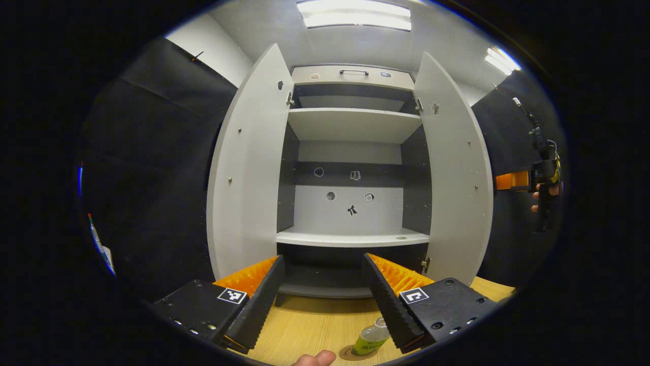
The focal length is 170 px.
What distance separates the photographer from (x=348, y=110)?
1.556ft

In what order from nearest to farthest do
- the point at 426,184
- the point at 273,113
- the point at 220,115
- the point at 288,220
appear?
the point at 273,113 < the point at 426,184 < the point at 288,220 < the point at 220,115

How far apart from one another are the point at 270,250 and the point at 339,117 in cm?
50.2

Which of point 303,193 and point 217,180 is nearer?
point 217,180

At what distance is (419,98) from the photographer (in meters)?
0.43

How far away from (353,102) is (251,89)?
0.52 m

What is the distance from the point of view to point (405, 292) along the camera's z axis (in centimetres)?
6.8

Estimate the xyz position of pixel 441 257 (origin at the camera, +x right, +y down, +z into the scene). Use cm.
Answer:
(30.7, 22.1, 32.5)

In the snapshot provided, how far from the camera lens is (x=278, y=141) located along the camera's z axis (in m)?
0.41

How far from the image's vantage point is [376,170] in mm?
705

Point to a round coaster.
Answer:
[348, 356]

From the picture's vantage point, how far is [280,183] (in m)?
0.49

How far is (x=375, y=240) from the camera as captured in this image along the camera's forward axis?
1.445 ft

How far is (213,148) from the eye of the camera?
0.73 m

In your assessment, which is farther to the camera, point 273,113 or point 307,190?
point 307,190

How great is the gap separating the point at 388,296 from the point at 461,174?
1.193 feet

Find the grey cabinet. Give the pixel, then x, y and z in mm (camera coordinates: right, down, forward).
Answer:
[351,239], at (67, 179, 461)

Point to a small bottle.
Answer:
(372, 337)

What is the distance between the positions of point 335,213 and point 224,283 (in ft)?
2.06

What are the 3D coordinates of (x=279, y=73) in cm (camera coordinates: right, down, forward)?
(-13.4, -34.7, 33.3)
